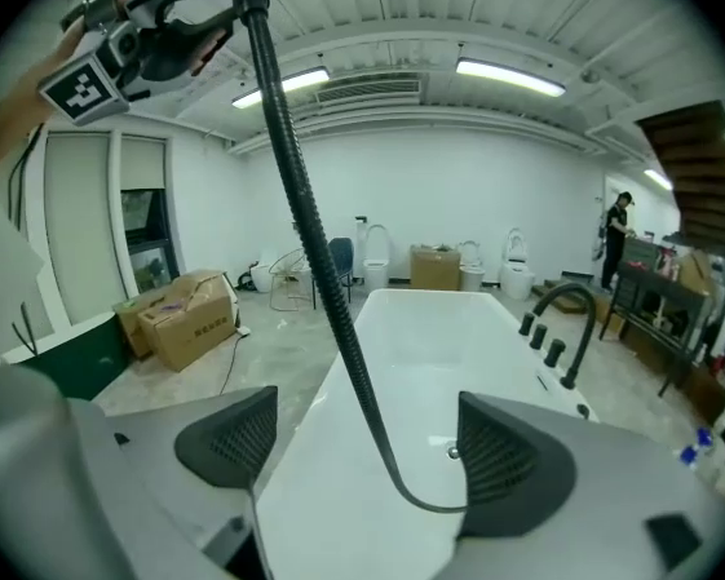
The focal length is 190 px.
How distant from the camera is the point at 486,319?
3.026 ft

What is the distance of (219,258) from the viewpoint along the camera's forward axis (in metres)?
2.762

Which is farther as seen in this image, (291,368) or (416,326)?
(291,368)

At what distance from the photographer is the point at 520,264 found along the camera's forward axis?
2.468 m

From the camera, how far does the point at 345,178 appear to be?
2848mm

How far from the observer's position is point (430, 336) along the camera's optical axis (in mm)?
1109

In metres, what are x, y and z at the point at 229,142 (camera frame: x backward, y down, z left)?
(-2.500, -2.524, 2.240)

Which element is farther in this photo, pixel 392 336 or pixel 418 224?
pixel 418 224

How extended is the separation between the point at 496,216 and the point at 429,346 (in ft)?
8.610

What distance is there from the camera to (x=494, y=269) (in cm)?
277.4

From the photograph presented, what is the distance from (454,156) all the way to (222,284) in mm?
3359

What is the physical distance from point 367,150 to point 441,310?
2.759 meters

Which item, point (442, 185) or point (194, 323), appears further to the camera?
point (442, 185)

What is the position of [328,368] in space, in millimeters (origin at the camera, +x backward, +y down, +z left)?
(-1347, 576, 247)

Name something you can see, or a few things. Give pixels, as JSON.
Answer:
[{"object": "corrugated black hose", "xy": [323, 269]}]

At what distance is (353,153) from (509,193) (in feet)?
8.070

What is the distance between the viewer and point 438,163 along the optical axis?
250.0 cm

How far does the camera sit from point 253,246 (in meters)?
3.456
